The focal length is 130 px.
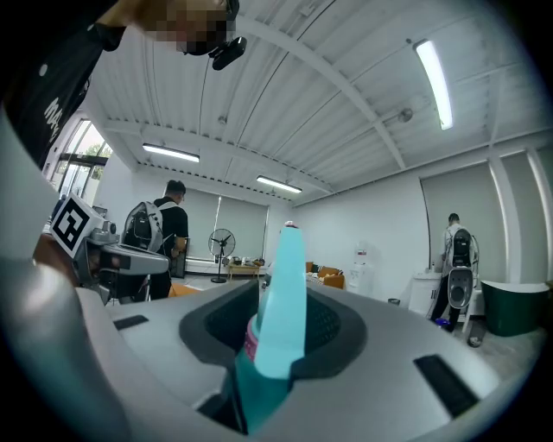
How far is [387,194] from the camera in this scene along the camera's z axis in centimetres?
222.1

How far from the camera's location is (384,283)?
1.941 meters

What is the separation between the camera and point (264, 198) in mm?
4558

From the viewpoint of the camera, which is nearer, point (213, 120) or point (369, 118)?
point (369, 118)

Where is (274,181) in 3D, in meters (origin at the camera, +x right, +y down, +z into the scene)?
(-0.062, -0.794, 2.758)

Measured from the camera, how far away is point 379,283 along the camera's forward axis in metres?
2.031

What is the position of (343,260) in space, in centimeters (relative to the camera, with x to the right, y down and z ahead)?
(161.7, 102.9, 289.6)

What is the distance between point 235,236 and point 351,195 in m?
3.562

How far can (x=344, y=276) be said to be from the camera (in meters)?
2.786

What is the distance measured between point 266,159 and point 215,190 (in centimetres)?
217.5

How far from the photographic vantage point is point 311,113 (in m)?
1.436

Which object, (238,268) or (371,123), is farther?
(238,268)

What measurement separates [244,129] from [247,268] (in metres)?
3.395

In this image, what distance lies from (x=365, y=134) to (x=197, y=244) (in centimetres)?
464.0

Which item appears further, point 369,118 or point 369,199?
point 369,199

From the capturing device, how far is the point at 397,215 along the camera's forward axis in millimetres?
1997

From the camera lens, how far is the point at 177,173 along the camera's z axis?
10.539ft

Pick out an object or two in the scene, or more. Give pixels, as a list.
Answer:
- spray bottle (282, 320)
